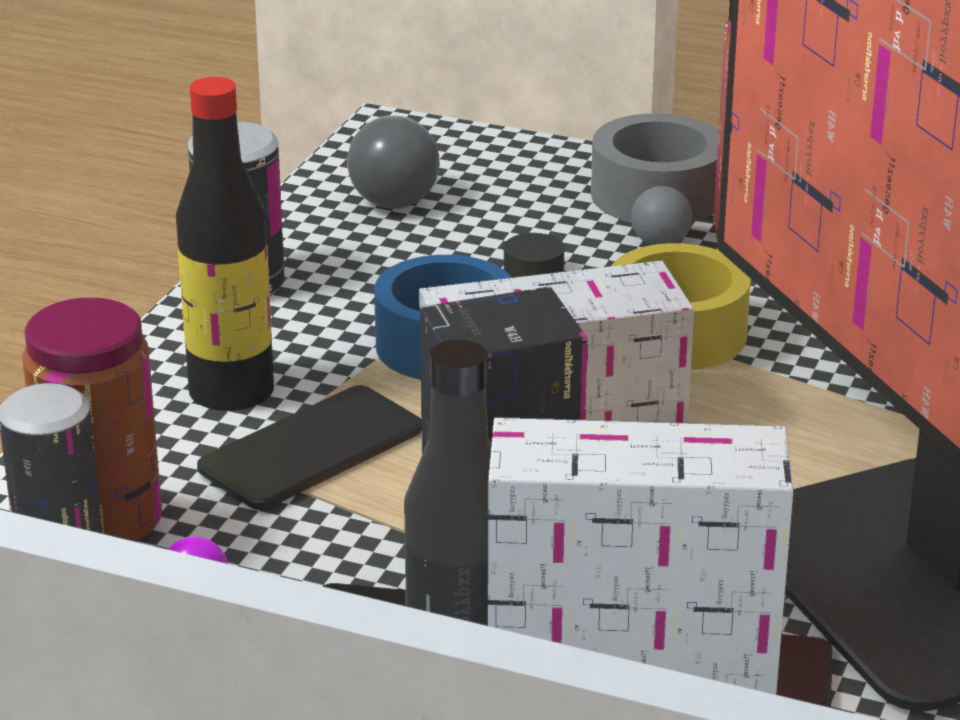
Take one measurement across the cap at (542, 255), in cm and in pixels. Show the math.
True size ≈ 4.5 cm
Edges: (504, 255), (564, 255)
Size in the image = 564 − 504 = 60 px
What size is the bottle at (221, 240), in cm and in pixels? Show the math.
True size ≈ 23.6 cm
Edges: (212, 77), (231, 410)
Size in the image = √((231 − 212)² + (410 − 77)²) = 334 px
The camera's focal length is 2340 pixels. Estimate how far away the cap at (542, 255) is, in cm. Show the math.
Distance from the camera = focal length × true size / size in the image = 2340 × 4.5 / 60 = 175.5 cm
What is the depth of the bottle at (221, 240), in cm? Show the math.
Distance from the camera = focal length × true size / size in the image = 2340 × 23.6 / 334 = 165.3 cm
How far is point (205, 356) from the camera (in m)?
1.596
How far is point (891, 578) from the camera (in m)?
1.428
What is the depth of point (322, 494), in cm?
152.3
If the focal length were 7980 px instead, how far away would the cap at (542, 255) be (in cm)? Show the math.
Distance from the camera = focal length × true size / size in the image = 7980 × 4.5 / 60 = 598.5 cm
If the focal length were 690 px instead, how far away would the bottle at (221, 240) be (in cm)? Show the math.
Distance from the camera = focal length × true size / size in the image = 690 × 23.6 / 334 = 48.8 cm
